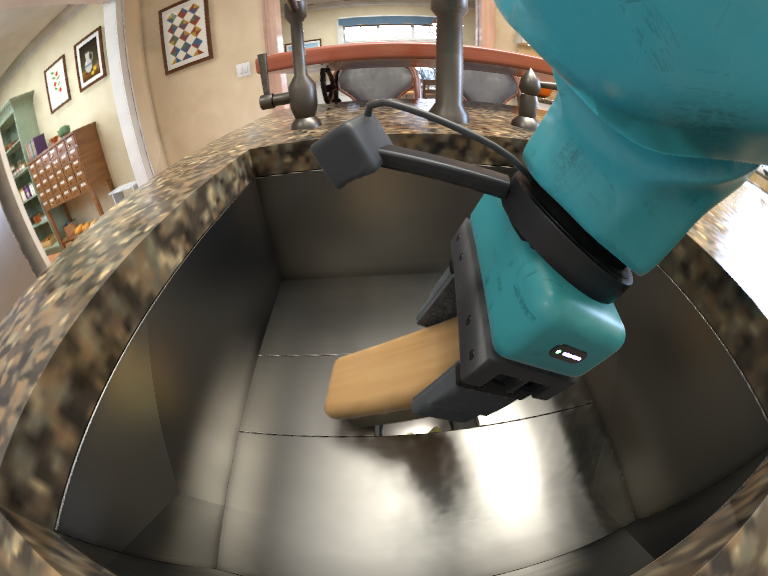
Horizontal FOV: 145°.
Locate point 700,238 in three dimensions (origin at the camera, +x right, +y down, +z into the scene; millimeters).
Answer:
(215, -34, 123)

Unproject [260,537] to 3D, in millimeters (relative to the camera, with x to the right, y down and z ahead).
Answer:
(-93, 188, 160)

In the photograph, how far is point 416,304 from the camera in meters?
0.356

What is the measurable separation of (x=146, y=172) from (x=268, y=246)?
8.560 feet

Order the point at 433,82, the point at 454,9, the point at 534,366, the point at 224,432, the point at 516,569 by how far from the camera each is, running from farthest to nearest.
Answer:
the point at 433,82 > the point at 454,9 > the point at 224,432 > the point at 516,569 > the point at 534,366

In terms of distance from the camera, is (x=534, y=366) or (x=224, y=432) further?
(x=224, y=432)

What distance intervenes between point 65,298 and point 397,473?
0.252 m

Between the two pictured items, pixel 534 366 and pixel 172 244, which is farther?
pixel 172 244

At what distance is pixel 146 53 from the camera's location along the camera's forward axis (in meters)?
1.471

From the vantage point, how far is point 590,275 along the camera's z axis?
8.6 cm

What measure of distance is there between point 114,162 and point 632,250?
3.708 metres

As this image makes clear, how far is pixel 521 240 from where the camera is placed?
0.106 m

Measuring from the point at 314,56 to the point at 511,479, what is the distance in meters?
0.668

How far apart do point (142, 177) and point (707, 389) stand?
3.087 m

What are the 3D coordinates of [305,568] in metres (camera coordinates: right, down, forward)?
(-0.056, 0.199, 0.144)

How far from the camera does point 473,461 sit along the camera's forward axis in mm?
209

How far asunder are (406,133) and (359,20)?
636.3cm

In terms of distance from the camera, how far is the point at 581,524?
0.150m

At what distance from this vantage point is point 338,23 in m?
4.231

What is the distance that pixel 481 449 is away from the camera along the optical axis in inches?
8.54

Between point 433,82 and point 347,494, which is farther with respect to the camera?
point 433,82

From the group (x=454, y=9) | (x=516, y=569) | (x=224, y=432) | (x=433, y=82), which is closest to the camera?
(x=516, y=569)

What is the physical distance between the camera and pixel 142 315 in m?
0.134
